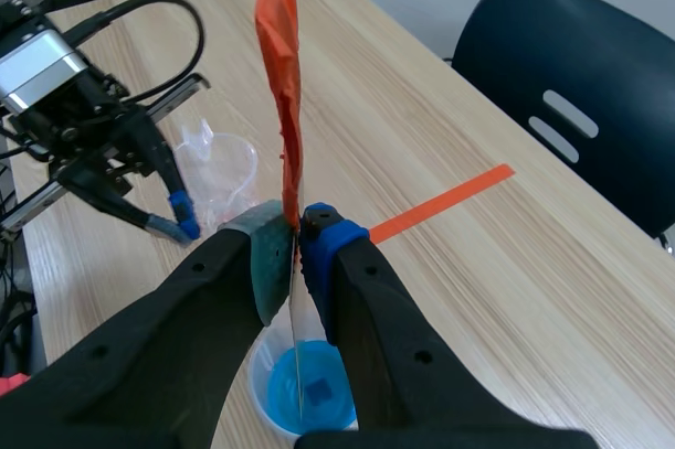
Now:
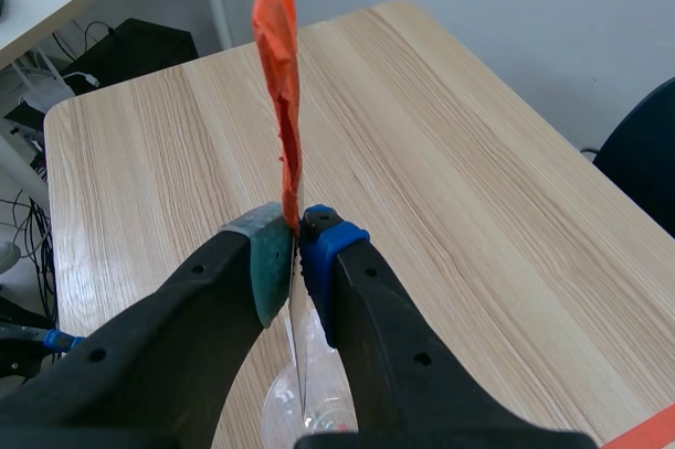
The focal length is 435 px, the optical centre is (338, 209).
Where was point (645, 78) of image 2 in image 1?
hidden
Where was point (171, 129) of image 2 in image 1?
[103, 42]
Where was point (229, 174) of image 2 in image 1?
[151, 69]
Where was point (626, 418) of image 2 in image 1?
[433, 197]
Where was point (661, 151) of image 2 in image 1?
[489, 47]
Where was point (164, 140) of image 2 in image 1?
[97, 49]
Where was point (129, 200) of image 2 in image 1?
hidden
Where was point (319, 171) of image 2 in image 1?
[224, 65]
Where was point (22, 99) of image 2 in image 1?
out of view
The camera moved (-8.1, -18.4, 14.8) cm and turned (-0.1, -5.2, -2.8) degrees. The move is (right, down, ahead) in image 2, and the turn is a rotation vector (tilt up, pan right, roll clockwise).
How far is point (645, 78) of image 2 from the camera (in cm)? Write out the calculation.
Same point in image 1: hidden, so can't triangulate
Depth by eye ≈ 85.5 cm
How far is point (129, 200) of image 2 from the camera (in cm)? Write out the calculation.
Same point in image 1: hidden, so can't triangulate
Depth by eye ≈ 51.0 cm
